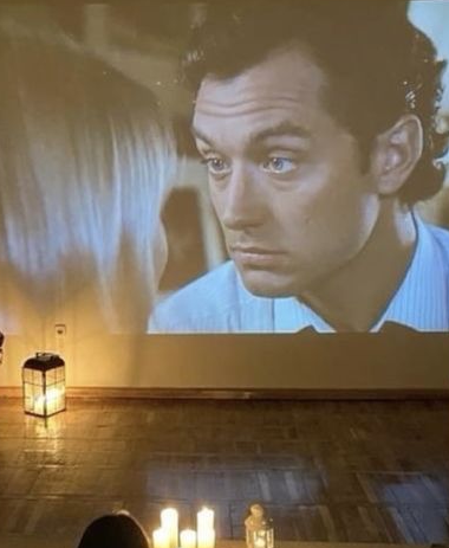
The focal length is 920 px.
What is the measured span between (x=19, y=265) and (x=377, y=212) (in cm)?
200

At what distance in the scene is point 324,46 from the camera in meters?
5.00

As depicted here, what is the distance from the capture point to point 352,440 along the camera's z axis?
4.38 metres

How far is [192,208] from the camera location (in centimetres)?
512

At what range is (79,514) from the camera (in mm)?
3393

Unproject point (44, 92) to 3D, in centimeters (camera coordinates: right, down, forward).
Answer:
(-98, -98, 506)

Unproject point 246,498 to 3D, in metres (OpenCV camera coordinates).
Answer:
(0.09, 0.88, 3.57)

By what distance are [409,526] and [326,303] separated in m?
1.98

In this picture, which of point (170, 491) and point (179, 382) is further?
point (179, 382)

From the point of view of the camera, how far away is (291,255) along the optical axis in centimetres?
508

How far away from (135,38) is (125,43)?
2.2 inches

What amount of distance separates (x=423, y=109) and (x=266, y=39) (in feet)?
3.01

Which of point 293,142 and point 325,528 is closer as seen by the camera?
point 325,528

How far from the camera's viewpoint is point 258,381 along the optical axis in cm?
522

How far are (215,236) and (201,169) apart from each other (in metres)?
0.37

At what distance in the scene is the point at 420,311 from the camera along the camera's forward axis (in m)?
5.17

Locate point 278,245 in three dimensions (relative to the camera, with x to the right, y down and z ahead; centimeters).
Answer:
(29, -15, 507)

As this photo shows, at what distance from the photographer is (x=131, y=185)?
511 centimetres

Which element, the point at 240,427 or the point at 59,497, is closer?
the point at 59,497

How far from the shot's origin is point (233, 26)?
5.01m

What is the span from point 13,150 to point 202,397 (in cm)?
173
